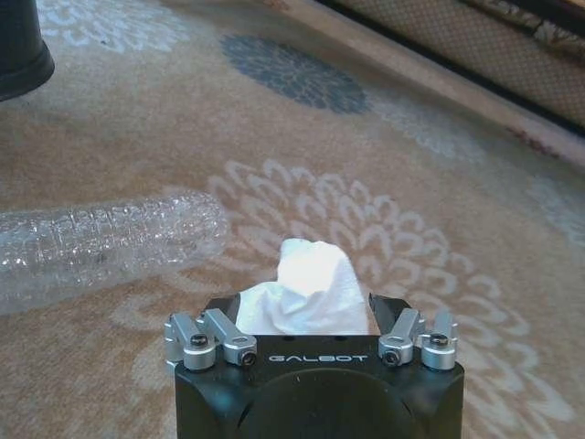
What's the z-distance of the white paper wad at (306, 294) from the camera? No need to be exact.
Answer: 27 centimeters
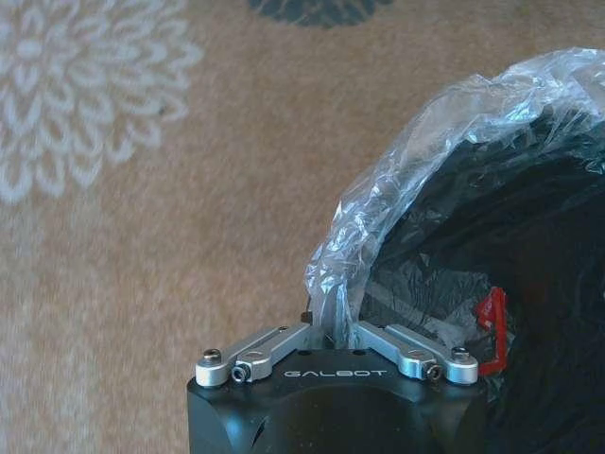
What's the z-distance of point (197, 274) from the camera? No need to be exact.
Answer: 48 centimeters
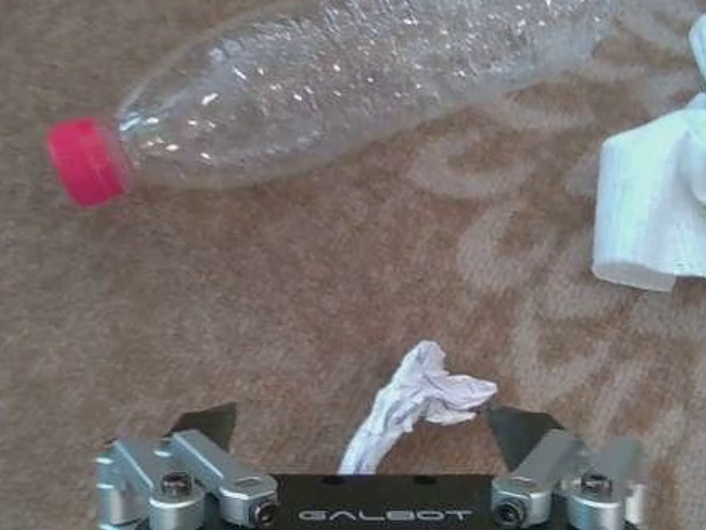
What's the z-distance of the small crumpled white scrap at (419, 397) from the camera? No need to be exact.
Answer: 24 centimeters
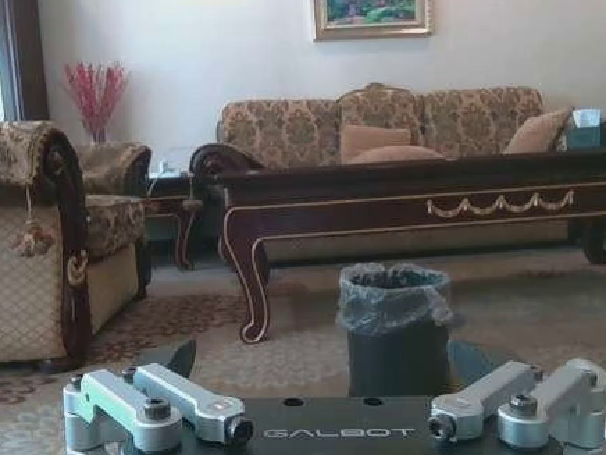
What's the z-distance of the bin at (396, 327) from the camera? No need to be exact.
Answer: 109 centimeters
